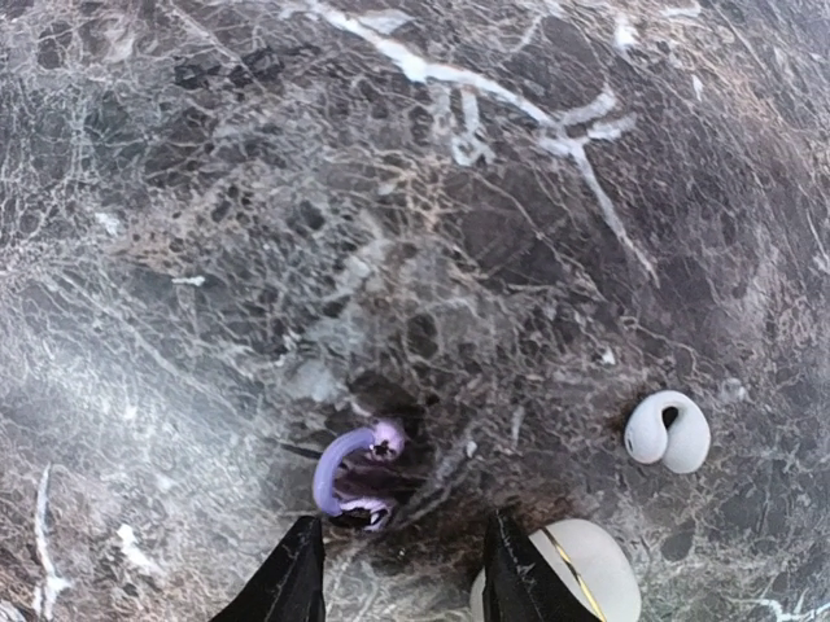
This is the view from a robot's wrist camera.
- Is the strip of image to the left of the white earbud at [668, 432] narrower than the strip to its right?
- No
- From the camera's view, would pushing the white earbud at [668, 432] on its right side make it slide toward the lavender earbud at [326, 477]?
- Yes
